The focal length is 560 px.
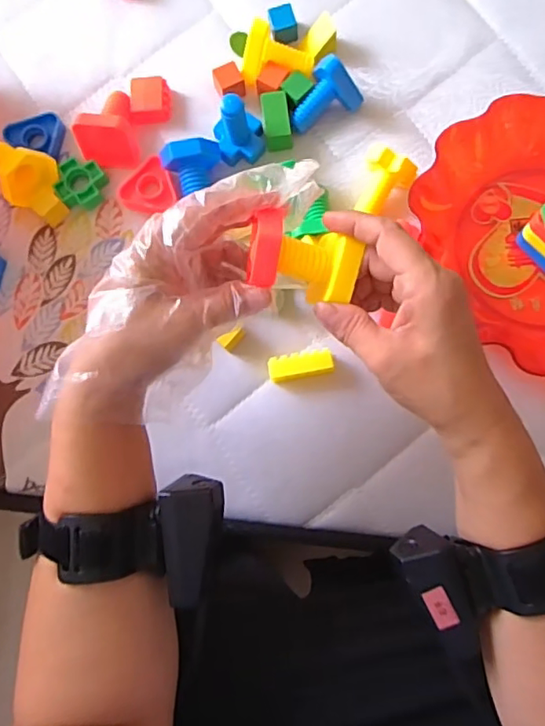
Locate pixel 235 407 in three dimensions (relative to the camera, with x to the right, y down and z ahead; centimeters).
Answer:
(-2.7, 3.4, 42.7)

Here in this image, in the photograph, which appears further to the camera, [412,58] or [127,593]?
[412,58]

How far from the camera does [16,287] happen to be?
1.471 feet

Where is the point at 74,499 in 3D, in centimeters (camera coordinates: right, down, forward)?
(-10.3, 7.1, 29.6)

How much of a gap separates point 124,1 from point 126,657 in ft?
1.640

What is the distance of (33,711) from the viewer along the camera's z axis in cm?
29.2

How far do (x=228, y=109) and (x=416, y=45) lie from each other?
0.180 m

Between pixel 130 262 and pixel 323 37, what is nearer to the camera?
pixel 130 262

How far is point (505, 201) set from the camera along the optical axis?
0.433 meters

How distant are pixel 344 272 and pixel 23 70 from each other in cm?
36.4

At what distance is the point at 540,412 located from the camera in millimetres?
402

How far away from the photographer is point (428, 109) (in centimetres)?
45.0

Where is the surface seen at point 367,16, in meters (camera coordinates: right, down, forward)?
(0.081, -0.294, 0.470)

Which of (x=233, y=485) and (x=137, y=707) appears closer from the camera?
(x=137, y=707)

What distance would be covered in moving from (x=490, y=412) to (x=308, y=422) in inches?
6.55

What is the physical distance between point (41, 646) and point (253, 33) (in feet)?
1.429

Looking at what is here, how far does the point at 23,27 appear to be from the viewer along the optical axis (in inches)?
19.12

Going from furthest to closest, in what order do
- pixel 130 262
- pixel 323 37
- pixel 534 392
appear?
pixel 323 37, pixel 534 392, pixel 130 262

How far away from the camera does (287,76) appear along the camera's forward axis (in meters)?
0.446

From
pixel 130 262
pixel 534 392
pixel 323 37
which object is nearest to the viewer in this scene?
pixel 130 262

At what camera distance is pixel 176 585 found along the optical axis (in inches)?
12.29

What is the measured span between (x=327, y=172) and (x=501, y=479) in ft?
0.942

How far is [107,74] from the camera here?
1.568 feet
